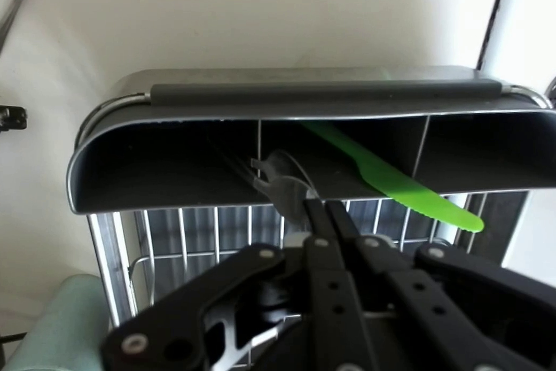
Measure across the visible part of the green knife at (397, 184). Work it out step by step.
Real size ≈ 12.5 cm
Opposite edges: (303, 125), (473, 232)
Apparent size = √((473 - 303)² + (232 - 125)²) = 201 px
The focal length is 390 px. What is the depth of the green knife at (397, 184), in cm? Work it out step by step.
Distance from the camera = focal length · real size / apparent size = 390 · 12.5 / 201 = 24.3 cm
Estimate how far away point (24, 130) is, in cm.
34.6
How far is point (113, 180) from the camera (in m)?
0.233
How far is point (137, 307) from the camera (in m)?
0.378
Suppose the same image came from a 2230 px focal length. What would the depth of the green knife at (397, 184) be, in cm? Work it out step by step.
Distance from the camera = focal length · real size / apparent size = 2230 · 12.5 / 201 = 138.7 cm
